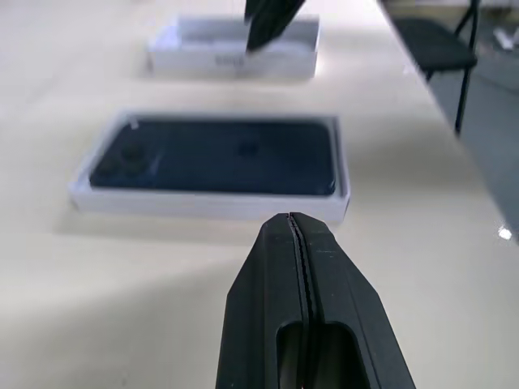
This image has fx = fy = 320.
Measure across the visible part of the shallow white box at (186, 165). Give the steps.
True size ≈ 17.1 cm
Endpoints: (82, 165), (346, 167)
Size in the image = √((346 − 82)² + (167 − 165)²) = 264 px
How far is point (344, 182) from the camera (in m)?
0.191
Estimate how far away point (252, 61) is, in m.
0.303
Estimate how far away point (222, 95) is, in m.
0.276
